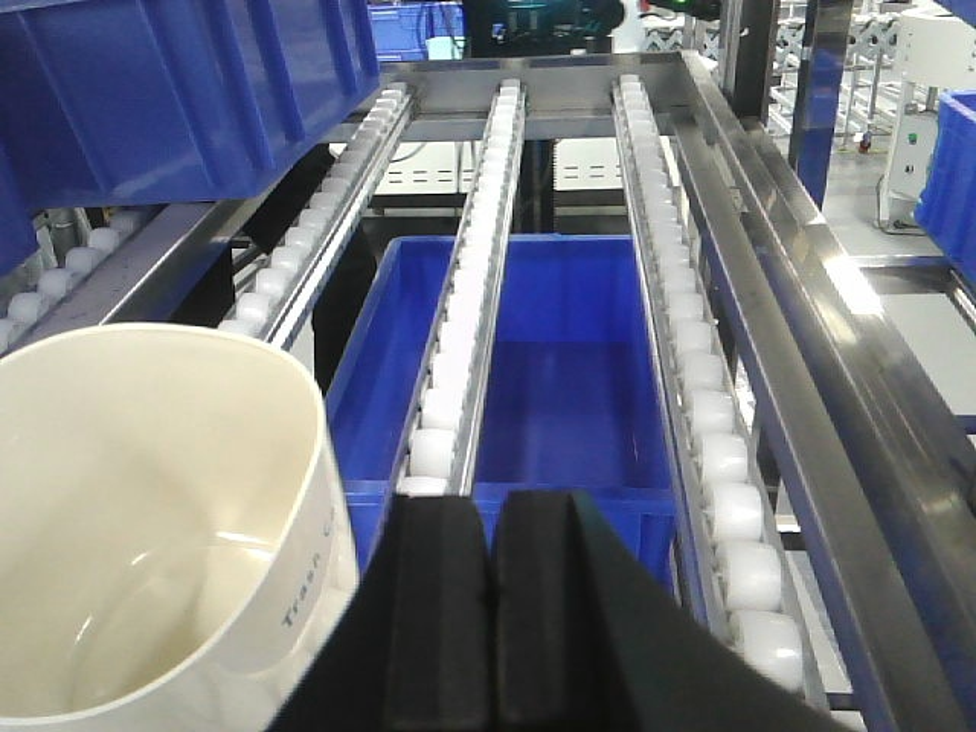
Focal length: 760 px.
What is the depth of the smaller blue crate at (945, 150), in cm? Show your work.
Actual size ≈ 18.4 cm
Endpoints: (945, 93), (945, 252)
Apparent size = 252 − 93 = 159 px
Distance = focal length × actual size ÷ apparent size = 760 × 18.4 ÷ 159 = 87.9 cm
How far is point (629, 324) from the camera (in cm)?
100.3
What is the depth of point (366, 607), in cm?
8.7
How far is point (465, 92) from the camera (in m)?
0.931
